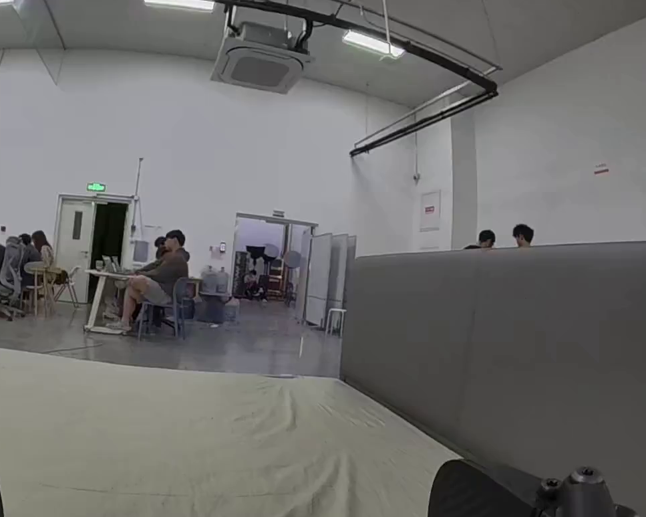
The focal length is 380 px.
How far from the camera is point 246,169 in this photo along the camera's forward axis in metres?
7.45

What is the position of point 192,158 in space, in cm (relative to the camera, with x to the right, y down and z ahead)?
(-249.3, -199.5, 697.9)

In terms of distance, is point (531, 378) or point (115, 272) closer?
point (531, 378)

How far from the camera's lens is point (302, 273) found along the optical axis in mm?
8068

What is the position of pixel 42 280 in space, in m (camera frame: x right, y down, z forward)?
(-4.055, 0.295, 4.465)

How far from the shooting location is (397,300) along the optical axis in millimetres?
1239

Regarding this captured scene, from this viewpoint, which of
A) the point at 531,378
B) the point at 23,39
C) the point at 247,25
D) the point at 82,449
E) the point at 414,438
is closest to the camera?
the point at 82,449

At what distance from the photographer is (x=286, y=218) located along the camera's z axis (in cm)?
779.0

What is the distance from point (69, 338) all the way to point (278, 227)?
547.5 centimetres

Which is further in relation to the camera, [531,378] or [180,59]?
[180,59]

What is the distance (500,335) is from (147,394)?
0.98 metres

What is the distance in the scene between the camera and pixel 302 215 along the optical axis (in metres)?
7.94

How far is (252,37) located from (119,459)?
4.15m

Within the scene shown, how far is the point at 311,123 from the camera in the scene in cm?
809.4

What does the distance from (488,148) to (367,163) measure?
109.86 inches

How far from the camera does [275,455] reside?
2.513 feet

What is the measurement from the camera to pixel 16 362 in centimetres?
96.2

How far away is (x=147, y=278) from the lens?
12.568 feet

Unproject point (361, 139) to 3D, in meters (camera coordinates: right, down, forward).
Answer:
(0.963, -2.712, 8.600)

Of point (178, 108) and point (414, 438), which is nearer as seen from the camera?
point (414, 438)

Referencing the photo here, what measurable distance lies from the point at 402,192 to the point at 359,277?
7.91 m

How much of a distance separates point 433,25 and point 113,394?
7.01 metres

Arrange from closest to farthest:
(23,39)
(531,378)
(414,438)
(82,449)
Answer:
(82,449) → (531,378) → (414,438) → (23,39)
